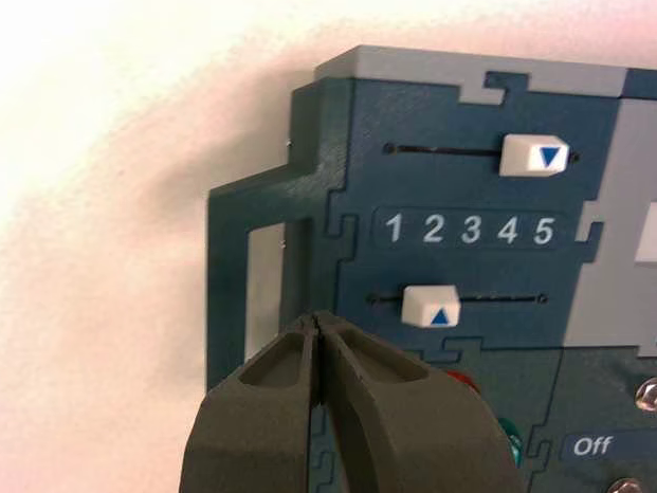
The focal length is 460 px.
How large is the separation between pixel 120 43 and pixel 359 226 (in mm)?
148

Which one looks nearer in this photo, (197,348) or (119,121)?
(119,121)

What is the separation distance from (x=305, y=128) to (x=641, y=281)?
0.501 feet

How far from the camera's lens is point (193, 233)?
0.240 metres

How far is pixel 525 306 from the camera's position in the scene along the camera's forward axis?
0.190m

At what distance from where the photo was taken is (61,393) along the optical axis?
248 millimetres

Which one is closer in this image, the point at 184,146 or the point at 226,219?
the point at 226,219

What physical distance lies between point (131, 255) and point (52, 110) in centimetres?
8.1

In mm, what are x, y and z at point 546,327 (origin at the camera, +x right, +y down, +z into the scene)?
(89, 33, 196)

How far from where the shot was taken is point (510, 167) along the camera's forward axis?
6.41 inches

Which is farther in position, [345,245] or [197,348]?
[197,348]

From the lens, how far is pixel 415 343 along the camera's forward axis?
185mm

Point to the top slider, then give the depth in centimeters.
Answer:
(532, 156), 15.6 centimeters

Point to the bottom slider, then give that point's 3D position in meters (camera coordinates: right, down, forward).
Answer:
[431,307], at (0.036, 0.022, 0.166)

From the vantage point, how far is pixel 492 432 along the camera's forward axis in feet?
0.242

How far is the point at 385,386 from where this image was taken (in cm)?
8.7

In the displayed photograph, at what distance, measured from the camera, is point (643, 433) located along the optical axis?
22.4 cm

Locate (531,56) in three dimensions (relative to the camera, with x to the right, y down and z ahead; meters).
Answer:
(0.107, -0.101, 0.254)

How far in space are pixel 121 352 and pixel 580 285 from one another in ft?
0.755
